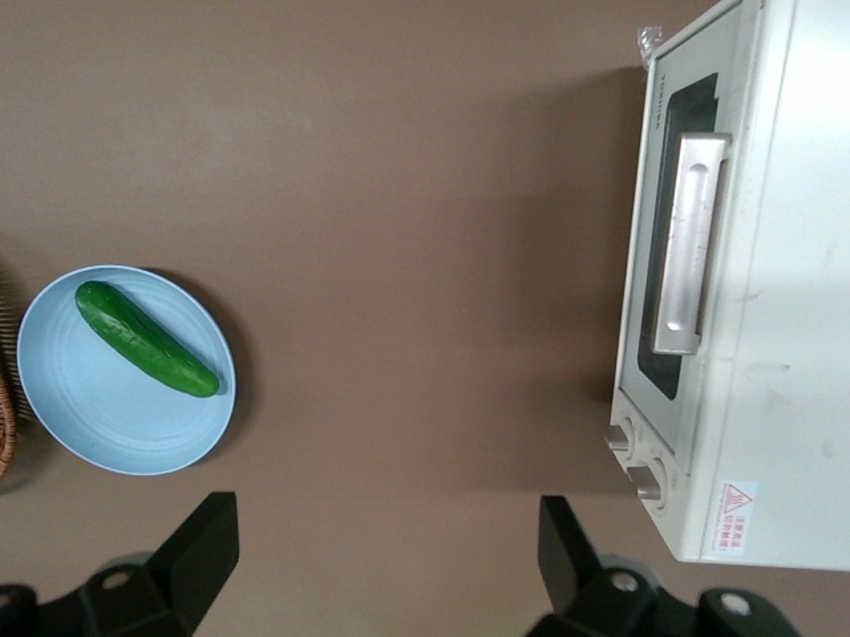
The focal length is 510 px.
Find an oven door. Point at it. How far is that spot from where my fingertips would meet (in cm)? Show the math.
Where the fingertips would meet: pixel (398, 495), depth ≈ 15.5 cm
Oven door: pixel (671, 246), depth ≈ 30.3 cm
Ahead = object depth - fingertip depth = 30.3 - 15.5 = 14.8 cm
Right of the fingertips ≈ 15.3 cm
Down from the fingertips ≈ -9.7 cm
Distance = √(ahead² + right² + down²) = √(14.8² + 15.3² + (-9.7)²) = 23.4 cm
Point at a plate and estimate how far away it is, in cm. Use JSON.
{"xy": [79, 412], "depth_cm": 52.7}
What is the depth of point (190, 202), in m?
0.49
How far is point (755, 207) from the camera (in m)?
0.28
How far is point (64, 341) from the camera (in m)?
0.51
